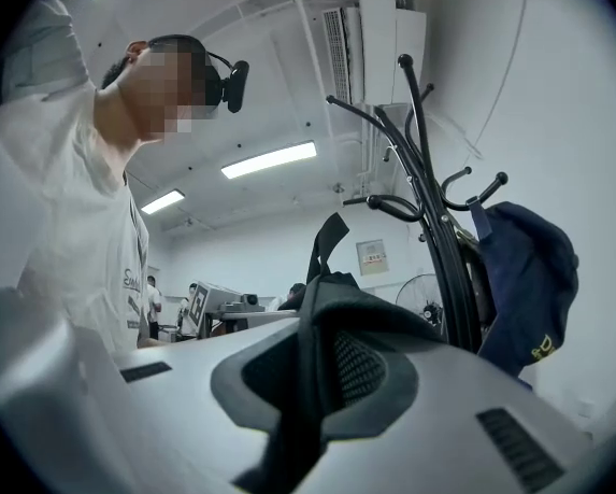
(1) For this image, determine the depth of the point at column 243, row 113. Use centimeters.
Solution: 165.4 centimeters
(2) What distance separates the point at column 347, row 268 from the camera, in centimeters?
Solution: 253.0 centimeters
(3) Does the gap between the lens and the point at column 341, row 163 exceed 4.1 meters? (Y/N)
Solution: N
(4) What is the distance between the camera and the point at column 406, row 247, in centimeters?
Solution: 236.9 centimeters
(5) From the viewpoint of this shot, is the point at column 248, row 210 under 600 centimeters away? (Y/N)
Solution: Y
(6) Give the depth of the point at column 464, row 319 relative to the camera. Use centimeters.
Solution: 16.4 centimeters
